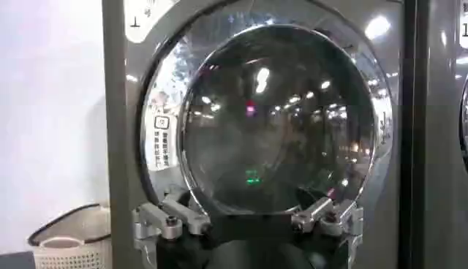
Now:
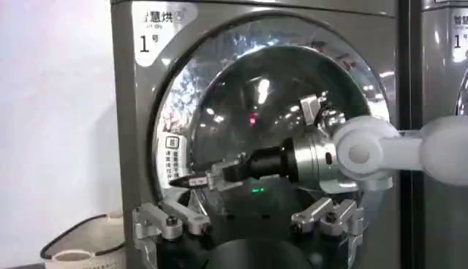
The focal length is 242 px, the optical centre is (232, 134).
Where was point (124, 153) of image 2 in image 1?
[111, 135]
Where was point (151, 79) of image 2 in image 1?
[141, 56]
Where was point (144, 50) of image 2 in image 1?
[135, 25]
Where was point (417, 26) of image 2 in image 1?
[423, 13]
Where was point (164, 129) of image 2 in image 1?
[154, 109]
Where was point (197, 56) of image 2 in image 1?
[190, 33]
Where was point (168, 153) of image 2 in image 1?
[157, 133]
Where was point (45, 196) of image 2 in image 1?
[36, 183]
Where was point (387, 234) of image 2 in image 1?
[384, 228]
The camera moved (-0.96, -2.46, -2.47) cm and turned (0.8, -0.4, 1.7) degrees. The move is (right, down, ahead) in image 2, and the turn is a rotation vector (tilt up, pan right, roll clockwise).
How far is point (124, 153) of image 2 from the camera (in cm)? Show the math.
Match in image 1: (111, 135)
Lens distortion: small
With the camera's turn undone = (111, 135) rotated by (-0.8, 0.4, -1.7) degrees = (113, 142)
Disparity in x = 113 − 124 = -11 px
Pixels from centre = 113 − 232 = -119 px
Depth = (focal length × move right − pixels from centre × move ahead) ÷ disparity = (242 × (-0.96) − (-119) × (-2.47)) ÷ (-11) = (-232.32 − 293.93) ÷ (-11) = -526.25 ÷ (-11) = 47.8 cm
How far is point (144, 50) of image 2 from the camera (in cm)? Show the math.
Match in image 1: (135, 25)
Lens distortion: small
With the camera's turn undone = (135, 25) rotated by (-0.8, 0.4, -1.7) degrees = (134, 32)
Disparity in y = 32 − 50 = -18 px
Pixels from centre = 32 − 134 = -102 px
Depth = (focal length × move down − pixels from centre × move ahead) ÷ disparity = (242 × (-2.46) − (-102) × (-2.47)) ÷ (-18) = (-595.32 − 251.94) ÷ (-18) = -847.26 ÷ (-18) = 47.1 cm
